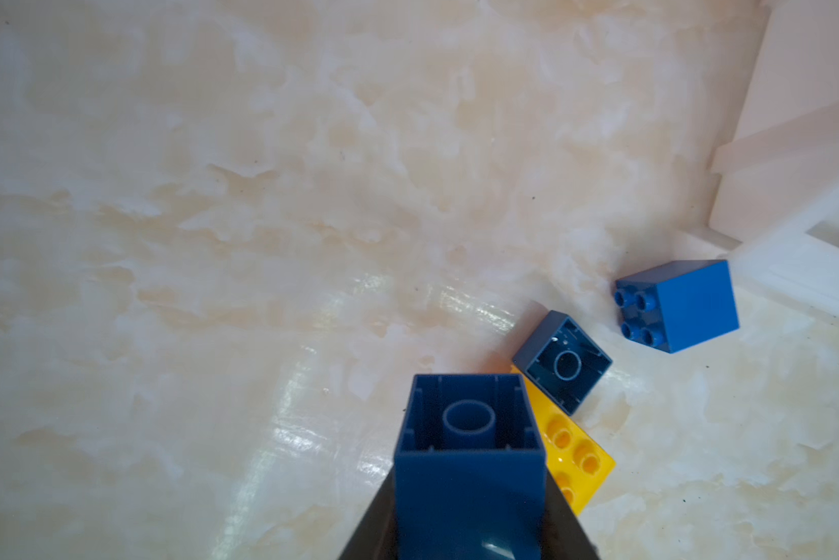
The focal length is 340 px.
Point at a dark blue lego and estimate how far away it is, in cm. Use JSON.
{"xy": [561, 359], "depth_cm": 16.5}
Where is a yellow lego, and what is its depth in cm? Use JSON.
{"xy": [578, 461], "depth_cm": 13.9}
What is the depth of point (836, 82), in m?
0.137
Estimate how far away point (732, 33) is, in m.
0.189
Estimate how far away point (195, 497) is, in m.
0.153
